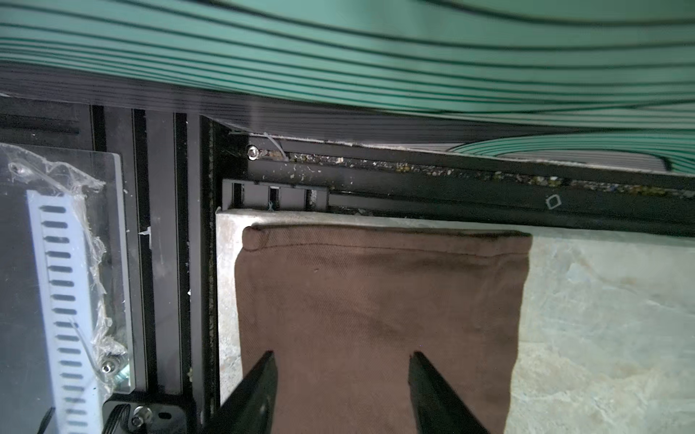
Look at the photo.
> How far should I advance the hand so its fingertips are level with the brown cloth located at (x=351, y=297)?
8.7 cm more.
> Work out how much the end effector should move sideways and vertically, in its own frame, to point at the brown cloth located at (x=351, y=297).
It's 0.9 cm to the right and 4.9 cm down.
